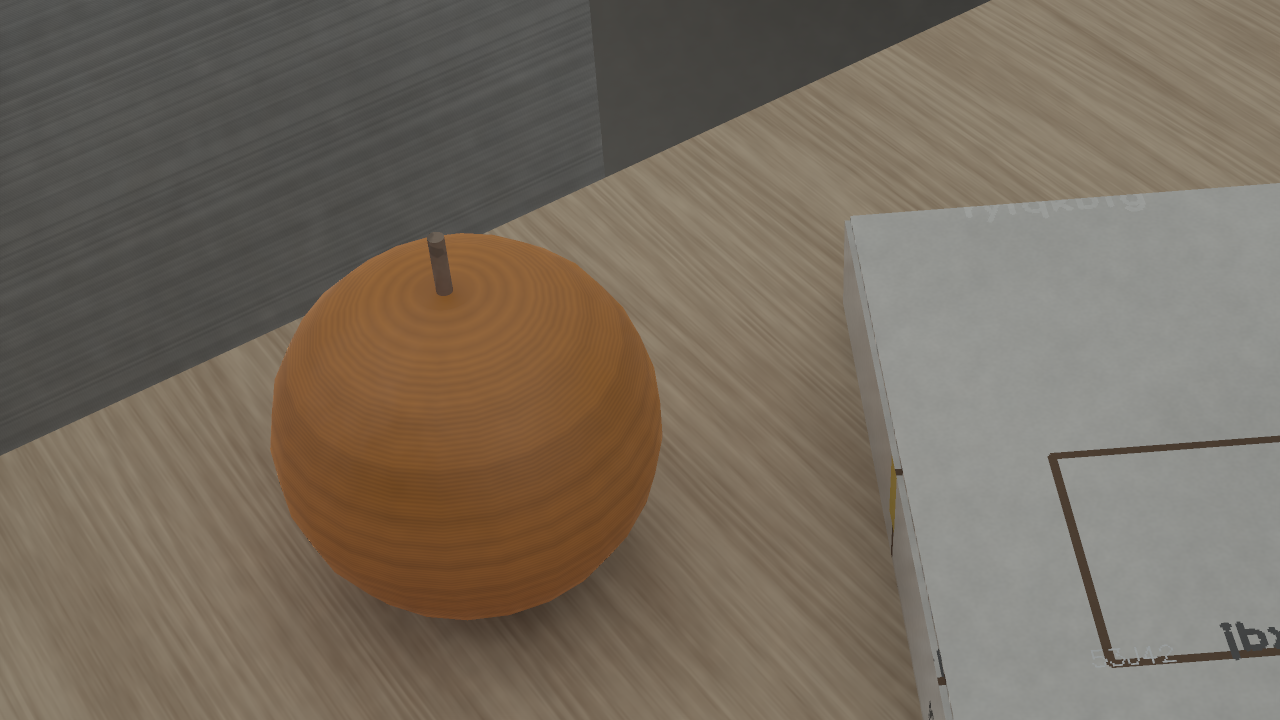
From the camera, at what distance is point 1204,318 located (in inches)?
12.43

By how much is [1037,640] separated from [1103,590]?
1.4 centimetres

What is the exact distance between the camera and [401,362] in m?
0.271

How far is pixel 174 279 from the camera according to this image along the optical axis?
2.313ft

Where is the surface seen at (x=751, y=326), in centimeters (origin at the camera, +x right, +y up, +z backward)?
(2.1, 0.6, -35.2)

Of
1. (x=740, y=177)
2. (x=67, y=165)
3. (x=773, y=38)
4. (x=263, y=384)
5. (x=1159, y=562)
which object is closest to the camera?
(x=1159, y=562)

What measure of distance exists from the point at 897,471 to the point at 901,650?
0.092ft

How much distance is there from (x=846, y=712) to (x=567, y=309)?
0.244 ft

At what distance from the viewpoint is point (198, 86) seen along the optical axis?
66.4cm

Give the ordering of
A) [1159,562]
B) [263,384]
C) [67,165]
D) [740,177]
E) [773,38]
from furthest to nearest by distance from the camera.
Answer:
[773,38], [67,165], [740,177], [263,384], [1159,562]

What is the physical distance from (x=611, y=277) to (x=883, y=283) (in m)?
0.061

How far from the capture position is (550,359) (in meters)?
0.273

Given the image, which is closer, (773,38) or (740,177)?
(740,177)

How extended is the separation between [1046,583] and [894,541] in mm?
33

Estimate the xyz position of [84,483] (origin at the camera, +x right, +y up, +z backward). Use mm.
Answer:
(-98, -22, -332)

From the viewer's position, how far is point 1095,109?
0.394 metres

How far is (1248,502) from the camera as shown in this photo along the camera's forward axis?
0.286 metres

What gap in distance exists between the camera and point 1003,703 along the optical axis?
26.2 cm

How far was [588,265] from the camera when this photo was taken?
0.367 metres

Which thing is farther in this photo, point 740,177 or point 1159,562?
point 740,177

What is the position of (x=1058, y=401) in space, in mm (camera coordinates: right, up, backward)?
(67, -7, -304)

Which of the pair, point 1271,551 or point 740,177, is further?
point 740,177

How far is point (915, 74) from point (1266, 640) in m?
0.175
